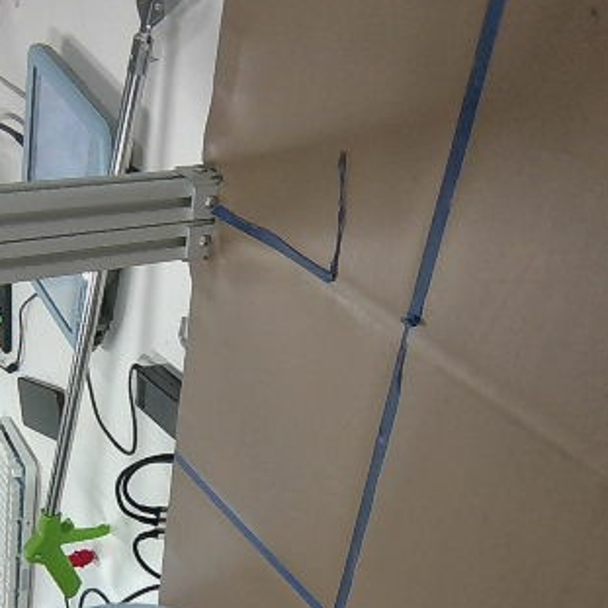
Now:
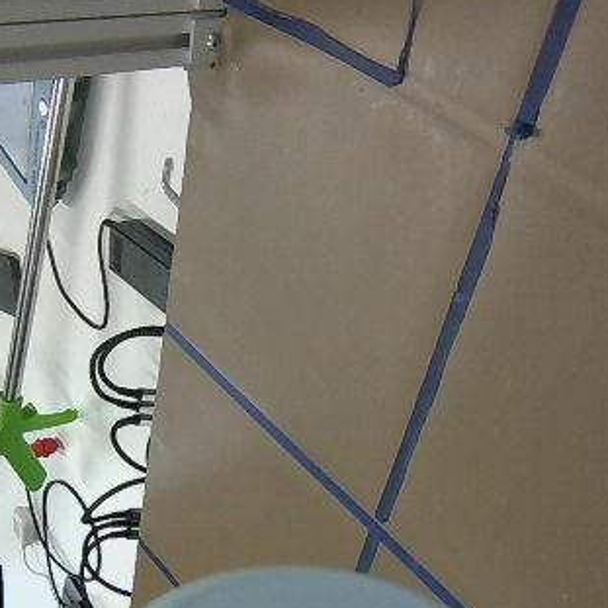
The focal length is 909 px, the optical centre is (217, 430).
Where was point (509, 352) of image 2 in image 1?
[416, 483]
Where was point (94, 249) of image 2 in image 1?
[125, 387]
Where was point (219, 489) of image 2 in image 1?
[217, 593]
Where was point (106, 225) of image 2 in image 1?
[134, 369]
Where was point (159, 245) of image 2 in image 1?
[176, 387]
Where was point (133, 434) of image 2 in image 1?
[152, 546]
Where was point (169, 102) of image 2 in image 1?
[183, 274]
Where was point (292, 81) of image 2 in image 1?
[261, 273]
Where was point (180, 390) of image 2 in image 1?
[186, 507]
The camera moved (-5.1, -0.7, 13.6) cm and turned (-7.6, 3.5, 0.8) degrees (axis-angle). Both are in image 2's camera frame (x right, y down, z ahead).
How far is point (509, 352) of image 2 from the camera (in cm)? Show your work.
Match in image 1: (416, 483)
Lens distortion: small
Corrected for the turn = (416, 483) rotated by (7.6, -3.5, -0.8) degrees = (359, 360)
Disparity in x = 359 − 509 = -150 px
Pixels from centre = 359 − 217 = 142 px
Depth = (focal length × move right − pixels from centre × move ahead) / disparity = (909 × (-5.1) − 142 × 13.6) / (-150) = (-4635.9 − 1931.2) / (-150) = -6567.1 / (-150) = 43.8 cm
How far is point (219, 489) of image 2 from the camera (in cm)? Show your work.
Match in image 1: (217, 593)
Lens distortion: small
Corrected for the turn = (217, 593) rotated by (7.6, -3.5, -0.8) degrees = (163, 471)
Disparity in x = 163 − 219 = -56 px
Pixels from centre = 163 − 217 = -54 px
Depth = (focal length × move right − pixels from centre × move ahead) / disparity = (909 × (-5.1) − (-54) × 13.6) / (-56) = (-4635.9 − (-734.4)) / (-56) = -3901.5 / (-56) = 69.7 cm
